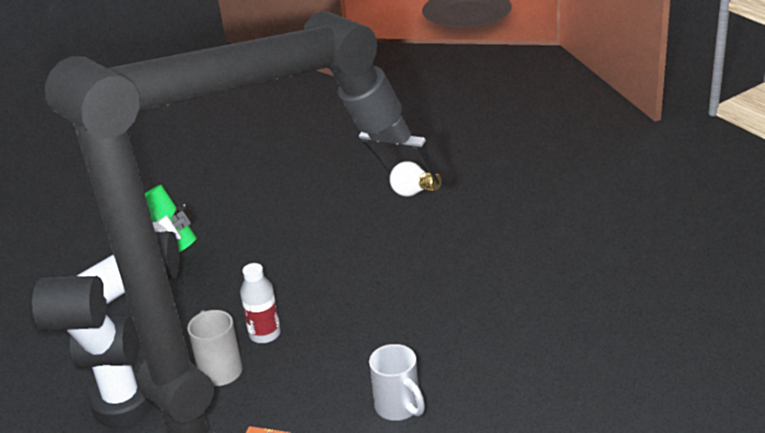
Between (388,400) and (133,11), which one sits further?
(133,11)

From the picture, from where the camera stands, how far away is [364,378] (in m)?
1.65

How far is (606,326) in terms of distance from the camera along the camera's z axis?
1.70m

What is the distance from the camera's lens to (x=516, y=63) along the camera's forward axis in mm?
2453

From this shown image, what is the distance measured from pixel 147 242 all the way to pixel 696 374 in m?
0.84

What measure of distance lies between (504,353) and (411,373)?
0.20 metres

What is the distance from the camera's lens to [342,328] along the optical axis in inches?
68.94

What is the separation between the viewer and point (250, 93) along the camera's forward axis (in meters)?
2.44

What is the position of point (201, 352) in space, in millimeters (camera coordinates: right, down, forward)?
(-274, 206, 1629)

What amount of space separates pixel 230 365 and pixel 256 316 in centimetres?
9.5

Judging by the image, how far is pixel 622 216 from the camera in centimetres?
194.1

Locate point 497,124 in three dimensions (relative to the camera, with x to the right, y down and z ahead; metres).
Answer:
(0.240, -0.193, 2.241)

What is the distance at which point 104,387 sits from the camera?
1586mm

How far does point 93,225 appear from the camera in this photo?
6.748ft

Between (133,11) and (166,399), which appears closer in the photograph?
(166,399)

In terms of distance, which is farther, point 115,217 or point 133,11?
point 133,11

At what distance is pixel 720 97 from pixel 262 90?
3.287ft

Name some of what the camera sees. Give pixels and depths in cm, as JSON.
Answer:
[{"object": "mug", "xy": [217, 349], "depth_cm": 162.5}, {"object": "bulb", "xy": [411, 179], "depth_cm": 161.8}]
